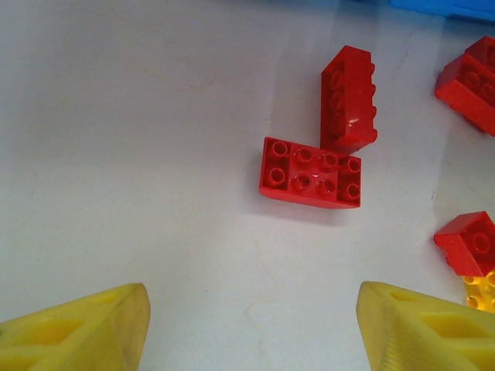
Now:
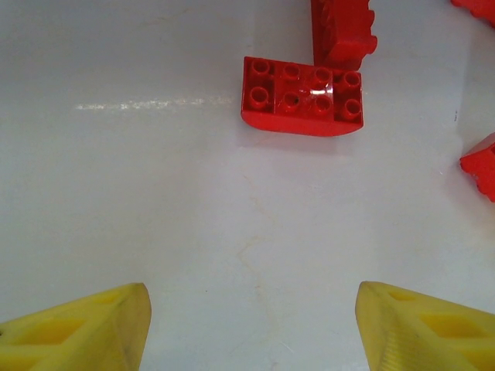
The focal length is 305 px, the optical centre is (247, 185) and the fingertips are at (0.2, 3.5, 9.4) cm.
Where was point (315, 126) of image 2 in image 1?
[320, 203]
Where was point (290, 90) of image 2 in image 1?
[303, 172]
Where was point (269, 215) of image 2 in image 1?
[273, 277]
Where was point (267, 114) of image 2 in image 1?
[282, 192]
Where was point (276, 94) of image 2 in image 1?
[290, 174]
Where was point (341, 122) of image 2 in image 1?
[343, 202]
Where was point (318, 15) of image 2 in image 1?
[327, 99]
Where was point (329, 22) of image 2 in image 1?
[338, 111]
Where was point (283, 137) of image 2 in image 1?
[290, 207]
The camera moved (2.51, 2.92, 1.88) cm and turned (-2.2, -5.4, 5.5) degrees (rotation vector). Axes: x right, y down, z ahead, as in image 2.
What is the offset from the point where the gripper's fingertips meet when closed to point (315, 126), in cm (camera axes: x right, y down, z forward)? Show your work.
In image 1: (320, 203)
Lens distortion: small
Corrected for the turn = (320, 203) rotated by (2.2, 5.4, -5.5) degrees = (352, 183)
Disparity in y = 183 − 126 = 57 px
Pixels from centre = 183 − 185 = -2 px
Depth = (focal length × move down − pixels from centre × move ahead) / disparity = (305 × 2.92 − (-2) × 1.88) / 57 = (890.6 − (-3.76)) / 57 = 894.36 / 57 = 15.7 cm
Right of the camera = (x − centre x) × depth / focal length = (315 − 247) × 15.7 / 305 = 3.5 cm
Down from the camera = (y − centre y) × depth / focal length = (126 − 185) × 15.7 / 305 = -3.0 cm
Offset = (right, down, depth) − fingertips = (3.5, -3.0, 15.7) − (0.2, 3.5, 9.4) = (3.3, -6.5, 6.3) cm
Between the fingers? no
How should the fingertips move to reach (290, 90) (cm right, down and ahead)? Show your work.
In image 1: (303, 172)
Lens distortion: small
Corrected for the turn = (303, 172) rotated by (2.2, 5.4, -5.5) degrees = (331, 153)
Disparity in y = 153 − 90 = 63 px
Pixels from centre = 153 − 185 = -32 px
Depth = (focal length × move down − pixels from centre × move ahead) / disparity = (305 × 2.92 − (-32) × 1.88) / 63 = (890.6 − (-60.16)) / 63 = 950.76 / 63 = 15.1 cm
Right of the camera = (x − centre x) × depth / focal length = (290 − 247) × 15.1 / 305 = 2.1 cm
Down from the camera = (y − centre y) × depth / focal length = (90 − 185) × 15.1 / 305 = -4.7 cm
Offset = (right, down, depth) − fingertips = (2.1, -4.7, 15.1) − (0.2, 3.5, 9.4) = (1.9, -8.2, 5.7) cm
Between the fingers? no
